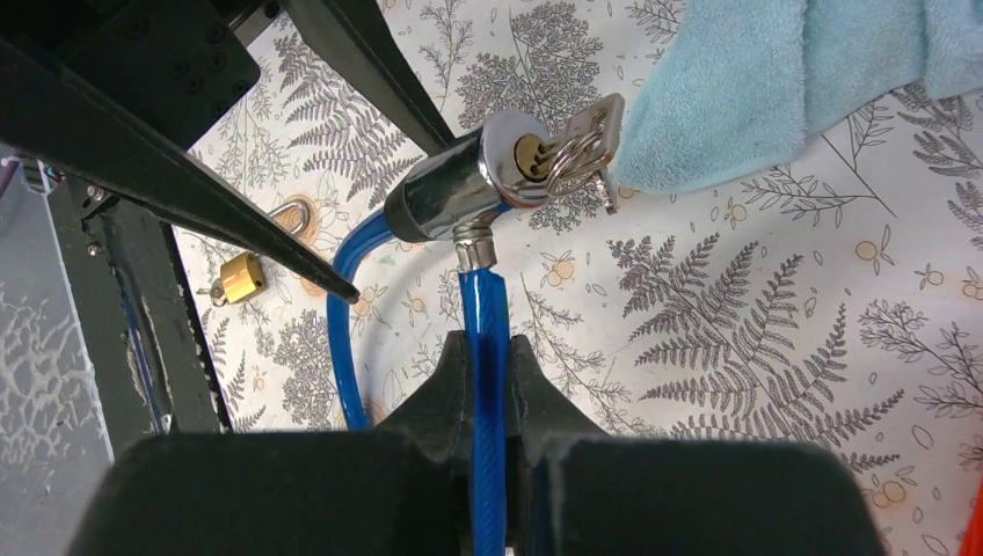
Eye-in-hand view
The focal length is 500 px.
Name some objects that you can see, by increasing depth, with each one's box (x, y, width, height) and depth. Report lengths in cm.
- silver key: [563, 94, 62, 72]; 10.6 cm
- light blue towel: [612, 0, 371, 192]; 21.4 cm
- silver key: [196, 278, 31, 29]; 36.5 cm

